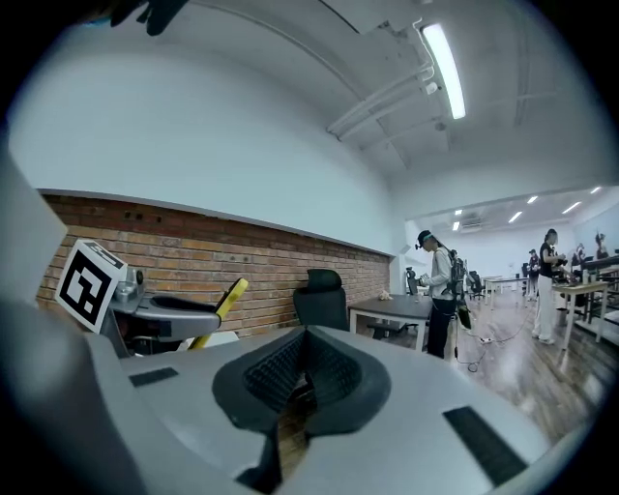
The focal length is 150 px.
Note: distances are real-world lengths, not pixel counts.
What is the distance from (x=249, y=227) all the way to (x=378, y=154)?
2477 mm

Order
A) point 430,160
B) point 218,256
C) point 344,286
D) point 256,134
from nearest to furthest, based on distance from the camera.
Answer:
point 218,256 → point 256,134 → point 344,286 → point 430,160

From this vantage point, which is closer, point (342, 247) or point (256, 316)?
point (256, 316)

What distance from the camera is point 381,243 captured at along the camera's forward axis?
195.9 cm

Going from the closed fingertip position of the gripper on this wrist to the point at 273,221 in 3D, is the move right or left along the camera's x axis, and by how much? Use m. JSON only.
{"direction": "left", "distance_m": 0.217}

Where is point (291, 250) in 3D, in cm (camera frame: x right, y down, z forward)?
(-13.5, 0.3, 111.0)

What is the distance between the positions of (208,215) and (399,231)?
2.817 metres

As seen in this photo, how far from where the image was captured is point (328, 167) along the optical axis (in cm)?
132.5

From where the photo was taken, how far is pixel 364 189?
1.786 m

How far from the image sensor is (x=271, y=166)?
90.4 centimetres

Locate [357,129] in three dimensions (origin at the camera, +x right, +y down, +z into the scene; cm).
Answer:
(57.0, -144.3, 139.4)

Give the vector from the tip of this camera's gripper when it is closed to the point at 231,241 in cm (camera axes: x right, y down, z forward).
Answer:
(-46.3, -11.0, 71.8)

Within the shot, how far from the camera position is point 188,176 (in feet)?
1.870

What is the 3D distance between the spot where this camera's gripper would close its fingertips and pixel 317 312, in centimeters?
95.6

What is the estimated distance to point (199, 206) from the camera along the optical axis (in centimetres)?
61.0

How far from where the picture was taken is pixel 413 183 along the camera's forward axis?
2.240 meters

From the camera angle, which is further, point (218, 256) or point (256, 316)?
point (256, 316)

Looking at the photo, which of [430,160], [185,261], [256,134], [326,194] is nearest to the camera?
[185,261]

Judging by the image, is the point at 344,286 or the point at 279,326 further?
the point at 344,286

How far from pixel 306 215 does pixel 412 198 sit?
235.1 cm

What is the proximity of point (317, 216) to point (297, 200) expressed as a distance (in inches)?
8.39

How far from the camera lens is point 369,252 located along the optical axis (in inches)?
77.23

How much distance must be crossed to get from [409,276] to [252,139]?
9.999ft

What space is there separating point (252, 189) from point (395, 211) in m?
2.641

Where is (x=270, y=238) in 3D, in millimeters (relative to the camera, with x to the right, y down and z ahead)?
(-272, -86, 1000)

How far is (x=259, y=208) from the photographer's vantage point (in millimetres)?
830

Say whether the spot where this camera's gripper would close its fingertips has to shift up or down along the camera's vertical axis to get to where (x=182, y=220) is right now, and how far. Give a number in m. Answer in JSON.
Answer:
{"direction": "up", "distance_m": 0.216}
